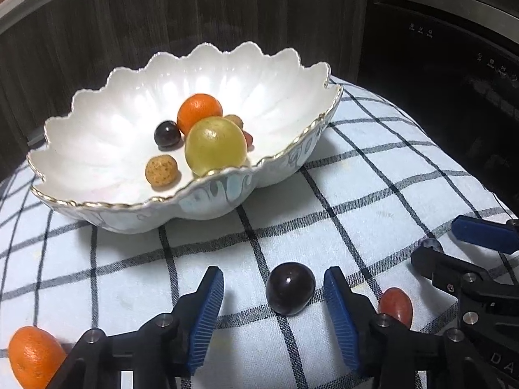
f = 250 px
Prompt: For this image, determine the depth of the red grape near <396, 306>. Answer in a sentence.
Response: The red grape near <396, 306> sits 11.6 centimeters from the camera.

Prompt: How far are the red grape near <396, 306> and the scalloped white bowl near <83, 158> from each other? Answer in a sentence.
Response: The red grape near <396, 306> and the scalloped white bowl near <83, 158> are 28.1 centimeters apart.

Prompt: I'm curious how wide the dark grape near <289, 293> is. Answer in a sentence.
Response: A gripper closing on the dark grape near <289, 293> needs an opening of about 2.6 centimeters.

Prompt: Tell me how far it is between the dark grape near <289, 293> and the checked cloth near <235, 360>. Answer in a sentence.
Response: distance from the dark grape near <289, 293> to the checked cloth near <235, 360> is roughly 4.6 centimeters

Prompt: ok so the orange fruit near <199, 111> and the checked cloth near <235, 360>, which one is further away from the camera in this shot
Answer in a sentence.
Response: Ranking the orange fruit near <199, 111> and the checked cloth near <235, 360> by depth, the farther comes out as the orange fruit.

